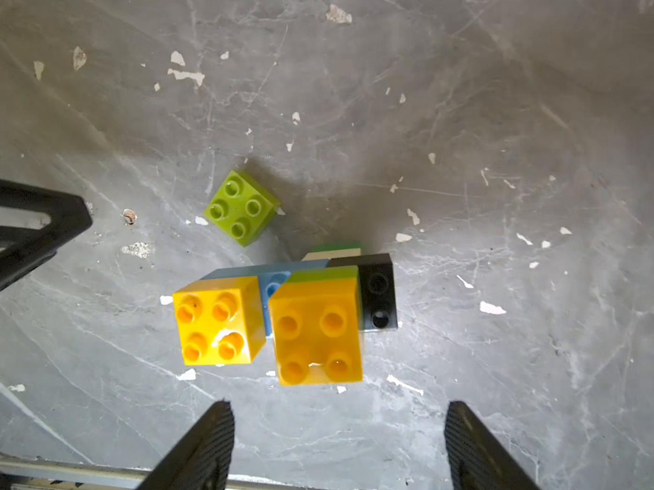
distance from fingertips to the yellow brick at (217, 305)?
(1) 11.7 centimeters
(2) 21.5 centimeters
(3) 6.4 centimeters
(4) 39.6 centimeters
(3) 6.4 centimeters
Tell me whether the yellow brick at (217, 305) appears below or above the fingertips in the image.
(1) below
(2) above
(2) above
